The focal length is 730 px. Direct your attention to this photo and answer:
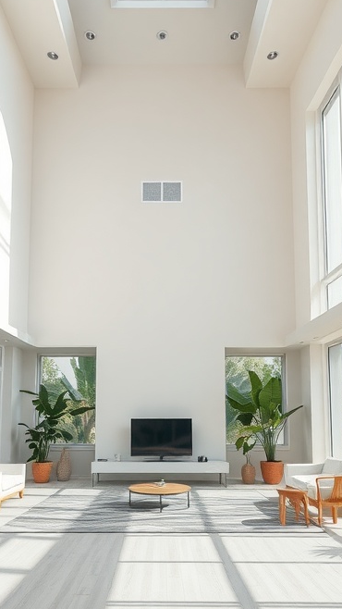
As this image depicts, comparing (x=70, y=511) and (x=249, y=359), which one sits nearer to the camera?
(x=70, y=511)

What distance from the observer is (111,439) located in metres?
12.5

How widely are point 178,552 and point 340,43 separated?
6.90 metres

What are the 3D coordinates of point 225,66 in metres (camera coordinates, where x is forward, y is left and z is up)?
(13.50, -1.03, 4.47)

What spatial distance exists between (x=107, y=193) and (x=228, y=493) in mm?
5672

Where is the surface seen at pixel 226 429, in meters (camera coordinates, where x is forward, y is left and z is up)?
(13.18, -1.01, -2.26)

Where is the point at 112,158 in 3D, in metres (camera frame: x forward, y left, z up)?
(13.23, 1.08, 2.68)

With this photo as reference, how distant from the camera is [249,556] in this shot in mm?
6459

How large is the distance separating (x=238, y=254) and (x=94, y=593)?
28.0 feet

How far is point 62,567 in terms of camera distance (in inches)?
234

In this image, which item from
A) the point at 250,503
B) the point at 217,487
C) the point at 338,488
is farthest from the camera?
the point at 217,487

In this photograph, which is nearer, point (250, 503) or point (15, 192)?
point (250, 503)

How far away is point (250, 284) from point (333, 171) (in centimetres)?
266

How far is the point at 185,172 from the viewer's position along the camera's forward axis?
1318 cm

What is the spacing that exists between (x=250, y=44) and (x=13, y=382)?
7.23 metres

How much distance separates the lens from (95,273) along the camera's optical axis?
12.9 meters

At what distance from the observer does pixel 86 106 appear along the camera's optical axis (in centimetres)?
1343

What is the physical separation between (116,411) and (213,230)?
363 centimetres

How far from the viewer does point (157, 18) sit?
12676 mm

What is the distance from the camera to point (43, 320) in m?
12.9

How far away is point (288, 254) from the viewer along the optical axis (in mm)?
12983

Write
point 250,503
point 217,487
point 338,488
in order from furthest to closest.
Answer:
1. point 217,487
2. point 250,503
3. point 338,488

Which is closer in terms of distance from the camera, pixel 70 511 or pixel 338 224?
pixel 70 511
